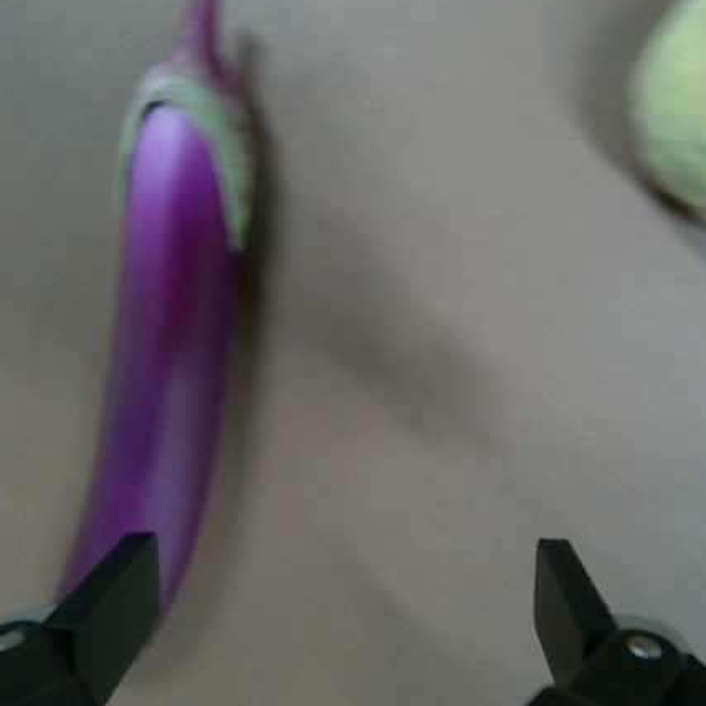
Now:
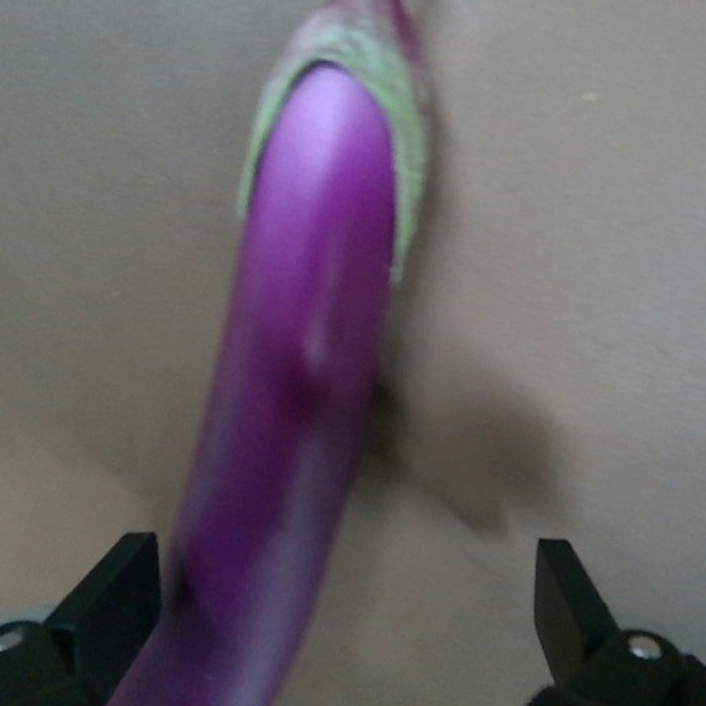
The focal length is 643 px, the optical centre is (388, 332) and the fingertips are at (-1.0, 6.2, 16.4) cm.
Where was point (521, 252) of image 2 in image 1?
[338, 219]
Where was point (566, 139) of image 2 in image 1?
[359, 135]
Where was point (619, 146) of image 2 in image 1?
[398, 138]
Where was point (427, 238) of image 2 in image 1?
[270, 218]
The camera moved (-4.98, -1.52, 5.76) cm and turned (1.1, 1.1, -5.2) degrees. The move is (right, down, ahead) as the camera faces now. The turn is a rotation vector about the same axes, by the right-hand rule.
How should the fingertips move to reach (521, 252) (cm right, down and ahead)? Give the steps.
Same point in image 1: (338, 219)
Lens distortion: small
With the camera's turn undone = (338, 219) rotated by (-1.1, -1.1, 5.2) degrees = (336, 227)
Parallax in x = 336 - 521 = -185 px
Pixels from centre = 336 - 388 = -52 px
Depth = (focal length * move right - pixels from centre * move ahead) / parallax = (643 * (-4.98) - (-52) * 5.76) / (-185) = (-3202.14 - (-299.52)) / (-185) = -2902.62 / (-185) = 15.7 cm
Right of the camera = (x - centre x) * depth / focal length = (521 - 388) * 15.7 / 643 = 3.2 cm
Down from the camera = (y - centre y) * depth / focal length = (252 - 332) * 15.7 / 643 = -2.0 cm
From the fingertips = (right, down, depth) - fingertips = (3.2, -2.0, 15.7) - (-1.0, 6.2, 16.4) = (4.2, -8.2, -0.7) cm
Would closing now pinch that exact spot? no
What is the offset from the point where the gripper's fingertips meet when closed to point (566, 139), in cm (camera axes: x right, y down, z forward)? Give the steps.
Same point in image 1: (359, 135)
Lens distortion: small
With the camera's turn undone = (359, 135) rotated by (-1.1, -1.1, 5.2) degrees = (364, 146)
Parallax in x = 364 - 566 = -202 px
Pixels from centre = 364 - 388 = -24 px
Depth = (focal length * move right - pixels from centre * move ahead) / parallax = (643 * (-4.98) - (-24) * 5.76) / (-202) = (-3202.14 - (-138.24)) / (-202) = -3063.9 / (-202) = 15.2 cm
Right of the camera = (x - centre x) * depth / focal length = (566 - 388) * 15.2 / 643 = 4.2 cm
Down from the camera = (y - centre y) * depth / focal length = (139 - 332) * 15.2 / 643 = -4.6 cm
From the fingertips = (right, down, depth) - fingertips = (4.2, -4.6, 15.2) - (-1.0, 6.2, 16.4) = (5.2, -10.8, -1.2) cm
Would closing now pinch that exact spot? no
